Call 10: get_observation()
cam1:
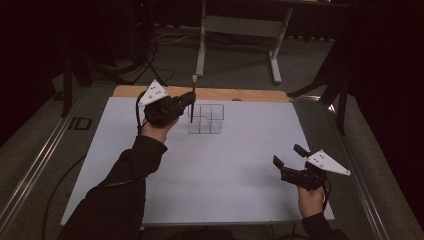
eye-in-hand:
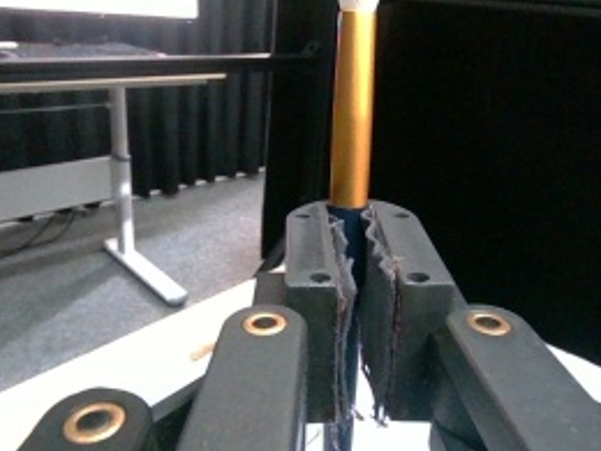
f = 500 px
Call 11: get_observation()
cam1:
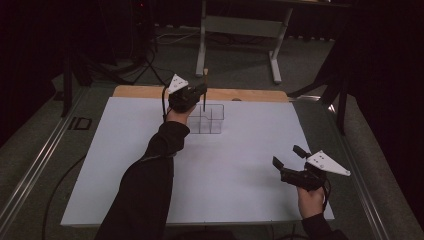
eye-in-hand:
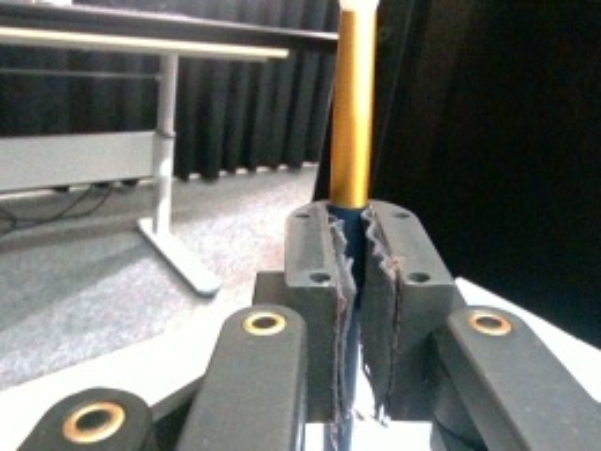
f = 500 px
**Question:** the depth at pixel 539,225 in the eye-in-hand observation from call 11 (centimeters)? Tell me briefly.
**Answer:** Maybe 119 centimeters.

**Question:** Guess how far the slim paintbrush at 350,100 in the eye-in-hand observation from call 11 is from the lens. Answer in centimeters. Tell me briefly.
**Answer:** 10 centimeters.

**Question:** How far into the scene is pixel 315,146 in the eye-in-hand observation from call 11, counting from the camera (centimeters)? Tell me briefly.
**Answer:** The camera is 281 centimeters from pixel 315,146 in the eye-in-hand observation from call 11.

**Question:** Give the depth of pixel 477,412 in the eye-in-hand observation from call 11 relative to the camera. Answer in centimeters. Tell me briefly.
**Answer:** Close to 6 centimeters.

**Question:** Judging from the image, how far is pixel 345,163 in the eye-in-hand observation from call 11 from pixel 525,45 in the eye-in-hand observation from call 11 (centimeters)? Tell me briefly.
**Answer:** Straight line: 125 centimeters.

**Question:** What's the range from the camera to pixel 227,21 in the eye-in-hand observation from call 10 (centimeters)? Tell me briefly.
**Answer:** Somewhere near 232 centimeters.

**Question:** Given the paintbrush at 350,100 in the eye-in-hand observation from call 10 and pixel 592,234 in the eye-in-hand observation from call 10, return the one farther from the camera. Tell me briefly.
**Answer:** My answer is pixel 592,234 in the eye-in-hand observation from call 10.

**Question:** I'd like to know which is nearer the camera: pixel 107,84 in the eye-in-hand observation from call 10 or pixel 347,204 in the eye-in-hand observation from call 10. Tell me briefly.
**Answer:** Should be pixel 347,204 in the eye-in-hand observation from call 10.

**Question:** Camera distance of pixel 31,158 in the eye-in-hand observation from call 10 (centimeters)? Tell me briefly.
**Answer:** Close to 192 centimeters.

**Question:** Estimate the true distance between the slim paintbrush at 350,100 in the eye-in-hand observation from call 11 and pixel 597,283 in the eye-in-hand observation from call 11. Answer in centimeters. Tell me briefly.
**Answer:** I'd say 120 centimeters.

